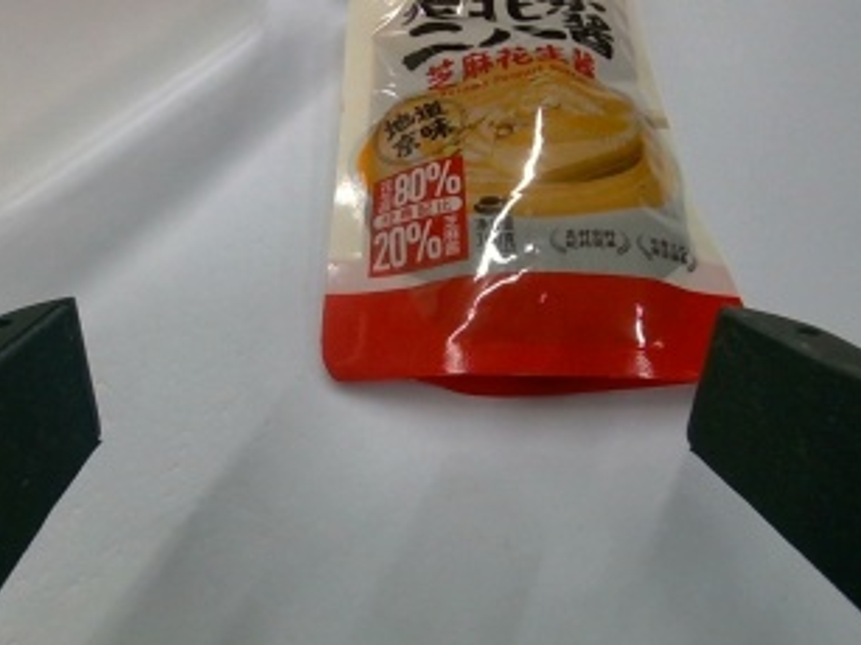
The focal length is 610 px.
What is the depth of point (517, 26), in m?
0.16
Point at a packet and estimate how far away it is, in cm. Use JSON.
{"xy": [531, 279], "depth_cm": 12.4}
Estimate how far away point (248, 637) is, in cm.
10.8
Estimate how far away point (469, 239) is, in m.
0.13
